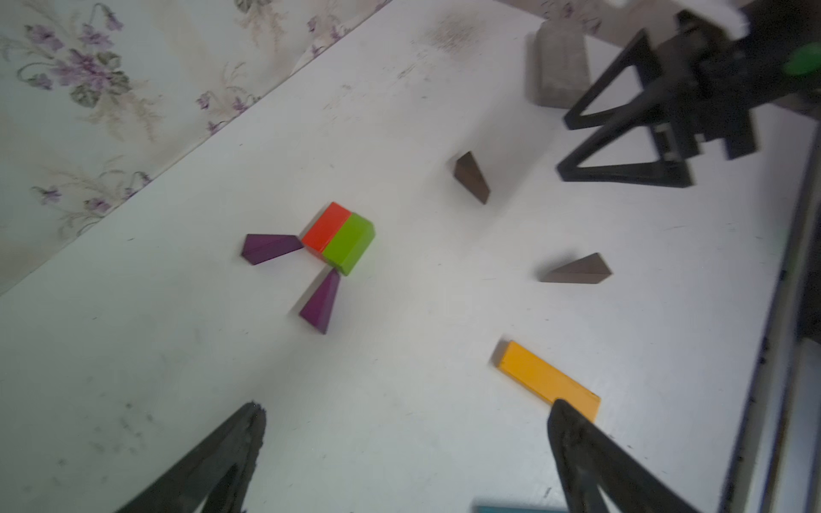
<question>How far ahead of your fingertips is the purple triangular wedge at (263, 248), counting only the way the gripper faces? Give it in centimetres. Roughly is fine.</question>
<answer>about 23 centimetres</answer>
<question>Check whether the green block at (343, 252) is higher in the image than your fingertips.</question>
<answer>yes</answer>
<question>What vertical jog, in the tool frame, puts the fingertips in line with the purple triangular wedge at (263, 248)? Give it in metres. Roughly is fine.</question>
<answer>0.06 metres down</answer>
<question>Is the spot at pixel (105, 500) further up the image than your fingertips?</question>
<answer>no</answer>
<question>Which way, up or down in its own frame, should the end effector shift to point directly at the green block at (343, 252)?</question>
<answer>down</answer>
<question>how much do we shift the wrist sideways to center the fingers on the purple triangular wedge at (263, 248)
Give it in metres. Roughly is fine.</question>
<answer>0.16 metres left</answer>
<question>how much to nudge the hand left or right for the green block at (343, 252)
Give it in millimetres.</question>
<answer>68 millimetres left</answer>
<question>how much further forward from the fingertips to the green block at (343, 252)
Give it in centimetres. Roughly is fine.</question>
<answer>about 22 centimetres</answer>
